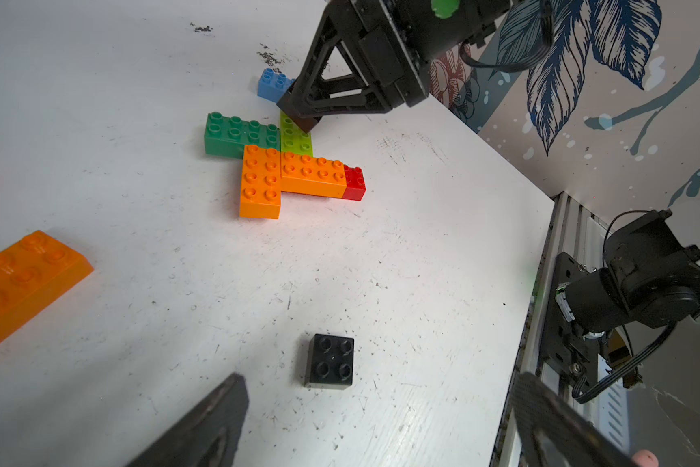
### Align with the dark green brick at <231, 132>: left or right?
Compared with the jaws, the dark green brick at <231, 132> is off to the left.

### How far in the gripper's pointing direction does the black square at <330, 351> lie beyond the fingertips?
The approach-axis offset between the TCP and the black square at <330, 351> is 8.1 cm.

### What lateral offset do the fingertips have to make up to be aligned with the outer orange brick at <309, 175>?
To be in line with the outer orange brick at <309, 175>, the fingertips should slide 6.7 cm to the left.

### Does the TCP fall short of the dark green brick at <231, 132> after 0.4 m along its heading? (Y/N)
N.

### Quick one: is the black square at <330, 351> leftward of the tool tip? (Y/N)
Y.

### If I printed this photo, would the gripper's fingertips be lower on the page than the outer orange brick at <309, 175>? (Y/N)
Y.

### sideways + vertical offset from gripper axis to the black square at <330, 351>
The sideways and vertical offset from the gripper's axis to the black square at <330, 351> is 3.6 cm to the left and 7.9 cm down.

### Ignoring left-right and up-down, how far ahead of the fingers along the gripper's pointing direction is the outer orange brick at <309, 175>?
Along the gripper's pointing direction, the outer orange brick at <309, 175> lies ahead of the fingertips by 19.4 cm.

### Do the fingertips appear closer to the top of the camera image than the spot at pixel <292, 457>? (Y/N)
Y.

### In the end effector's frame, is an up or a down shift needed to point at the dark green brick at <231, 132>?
In the tool frame, the vertical direction toward the dark green brick at <231, 132> is up.

